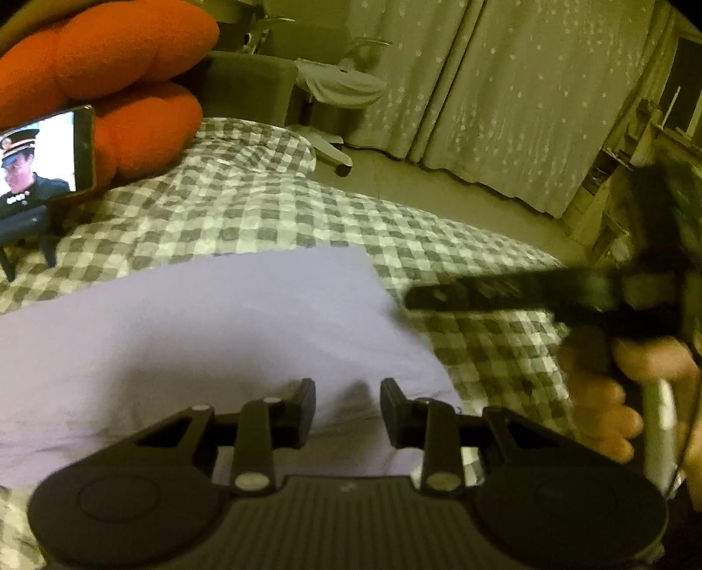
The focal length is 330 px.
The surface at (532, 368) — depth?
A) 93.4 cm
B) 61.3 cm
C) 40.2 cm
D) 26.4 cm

D)

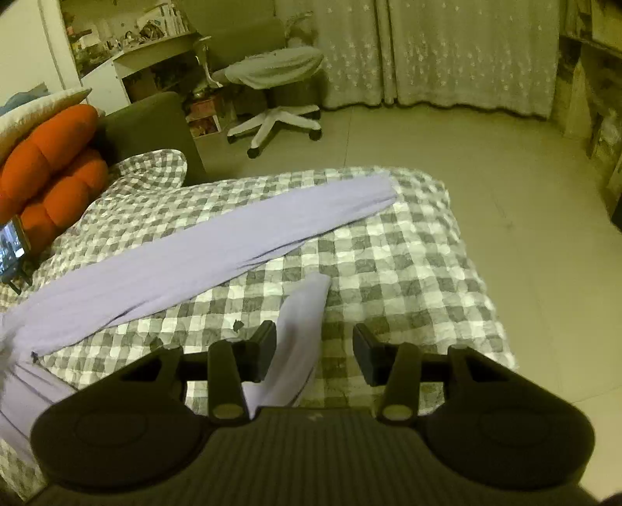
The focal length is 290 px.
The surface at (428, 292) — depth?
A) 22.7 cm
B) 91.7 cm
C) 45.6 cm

A)

